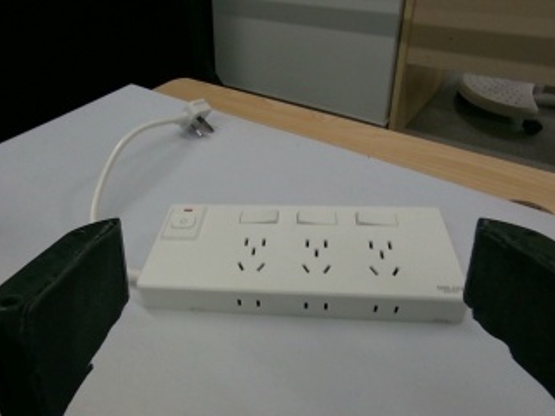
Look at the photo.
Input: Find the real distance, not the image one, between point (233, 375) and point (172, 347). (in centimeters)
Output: That's roughly 4.5 centimeters.
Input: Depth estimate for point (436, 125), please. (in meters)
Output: Its depth is about 1.656 meters.
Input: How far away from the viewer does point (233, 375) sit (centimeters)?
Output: I'd say 22.3 centimeters.
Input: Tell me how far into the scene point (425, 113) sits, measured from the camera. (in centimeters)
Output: 174.1 centimeters.
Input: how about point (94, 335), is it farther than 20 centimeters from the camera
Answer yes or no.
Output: No.
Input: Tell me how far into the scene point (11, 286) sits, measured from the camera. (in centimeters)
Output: 6.2 centimeters, roughly.
